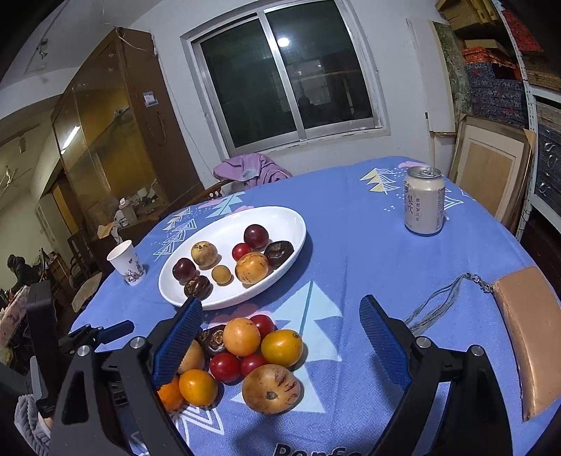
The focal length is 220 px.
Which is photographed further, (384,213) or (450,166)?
(450,166)

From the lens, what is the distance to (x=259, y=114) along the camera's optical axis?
1355 millimetres

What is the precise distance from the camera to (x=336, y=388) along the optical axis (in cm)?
14.8

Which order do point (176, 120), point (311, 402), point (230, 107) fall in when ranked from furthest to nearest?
point (230, 107), point (176, 120), point (311, 402)

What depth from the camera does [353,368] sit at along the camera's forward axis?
0.521 feet

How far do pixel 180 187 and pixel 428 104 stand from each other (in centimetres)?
173.3

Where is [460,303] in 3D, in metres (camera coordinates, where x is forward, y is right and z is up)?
(0.163, 0.189, -0.068)

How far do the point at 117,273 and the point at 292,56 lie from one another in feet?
5.026

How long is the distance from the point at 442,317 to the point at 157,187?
148.1 cm

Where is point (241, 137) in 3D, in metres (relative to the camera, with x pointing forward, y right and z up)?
(1.473, -0.304, 0.764)

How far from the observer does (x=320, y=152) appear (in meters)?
1.304

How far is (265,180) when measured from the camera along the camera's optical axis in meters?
1.091

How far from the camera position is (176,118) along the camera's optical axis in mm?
1240

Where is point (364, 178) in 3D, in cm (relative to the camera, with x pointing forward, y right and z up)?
(48.8, 20.1, 14.9)

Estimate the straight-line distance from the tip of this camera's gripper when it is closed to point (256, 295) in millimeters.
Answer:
154

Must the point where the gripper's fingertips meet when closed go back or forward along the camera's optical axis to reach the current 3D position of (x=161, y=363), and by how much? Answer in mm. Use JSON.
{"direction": "back", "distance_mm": 66}

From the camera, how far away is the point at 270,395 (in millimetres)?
137

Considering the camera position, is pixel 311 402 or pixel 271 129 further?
pixel 271 129

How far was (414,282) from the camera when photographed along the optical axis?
8.41 inches

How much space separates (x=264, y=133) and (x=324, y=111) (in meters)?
0.453

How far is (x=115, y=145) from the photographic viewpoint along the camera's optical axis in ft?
3.515

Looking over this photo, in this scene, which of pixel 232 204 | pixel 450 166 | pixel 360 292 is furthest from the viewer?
pixel 450 166

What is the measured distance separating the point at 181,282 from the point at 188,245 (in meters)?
0.096

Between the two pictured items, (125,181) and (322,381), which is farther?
(125,181)

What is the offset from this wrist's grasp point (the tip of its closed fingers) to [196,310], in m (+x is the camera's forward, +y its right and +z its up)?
(-0.028, -0.045, 0.000)

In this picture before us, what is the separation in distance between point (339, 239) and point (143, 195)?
176.0cm

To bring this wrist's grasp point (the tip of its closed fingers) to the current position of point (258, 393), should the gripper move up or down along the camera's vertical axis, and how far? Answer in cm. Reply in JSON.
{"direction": "down", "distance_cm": 8.2}
